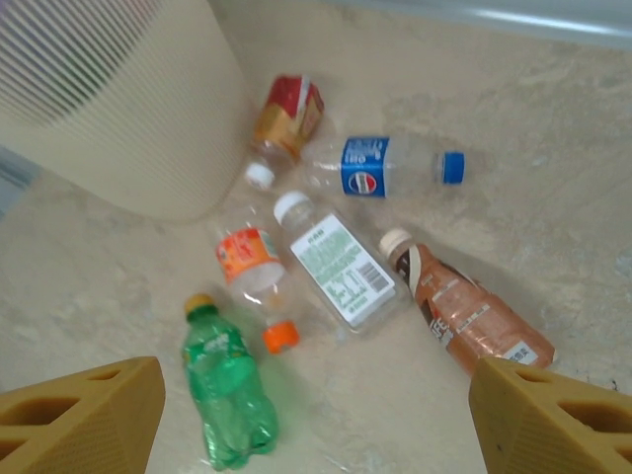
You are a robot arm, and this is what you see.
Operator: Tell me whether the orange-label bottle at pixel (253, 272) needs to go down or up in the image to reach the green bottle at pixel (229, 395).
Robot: down
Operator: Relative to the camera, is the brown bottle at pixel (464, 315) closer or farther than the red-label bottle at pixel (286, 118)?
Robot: closer
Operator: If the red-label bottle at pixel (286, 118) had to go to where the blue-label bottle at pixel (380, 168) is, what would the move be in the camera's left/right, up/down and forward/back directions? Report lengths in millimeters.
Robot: right 92; down 64; back 58
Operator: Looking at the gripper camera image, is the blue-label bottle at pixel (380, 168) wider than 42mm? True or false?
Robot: true
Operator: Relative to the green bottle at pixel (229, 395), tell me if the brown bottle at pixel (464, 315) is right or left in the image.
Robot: right
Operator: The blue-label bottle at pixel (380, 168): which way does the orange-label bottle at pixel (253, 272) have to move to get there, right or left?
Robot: right
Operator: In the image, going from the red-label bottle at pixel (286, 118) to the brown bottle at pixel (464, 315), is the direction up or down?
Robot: down
